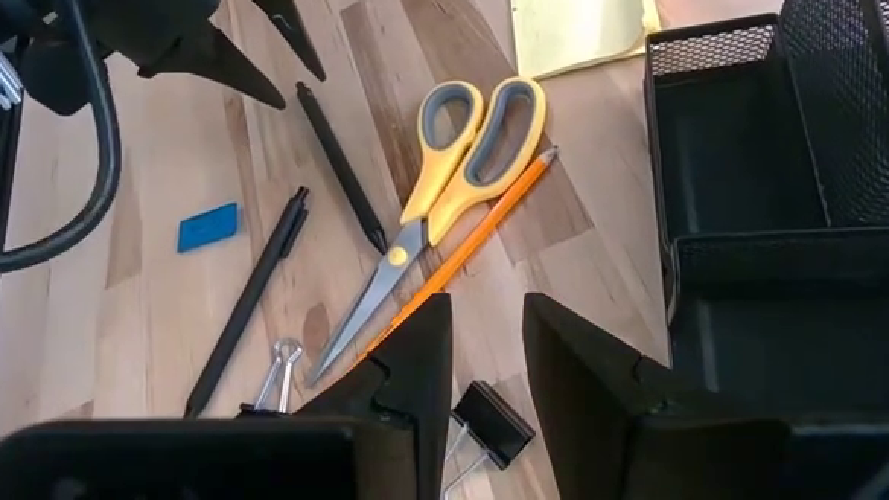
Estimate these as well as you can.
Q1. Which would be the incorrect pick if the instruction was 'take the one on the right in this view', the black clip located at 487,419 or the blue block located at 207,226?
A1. The blue block.

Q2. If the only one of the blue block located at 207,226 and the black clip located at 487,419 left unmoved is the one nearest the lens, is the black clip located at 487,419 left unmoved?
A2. Yes.

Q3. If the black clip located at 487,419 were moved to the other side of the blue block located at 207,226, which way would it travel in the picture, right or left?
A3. Left.

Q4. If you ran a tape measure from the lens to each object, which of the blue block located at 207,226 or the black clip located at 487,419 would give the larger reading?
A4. The blue block.

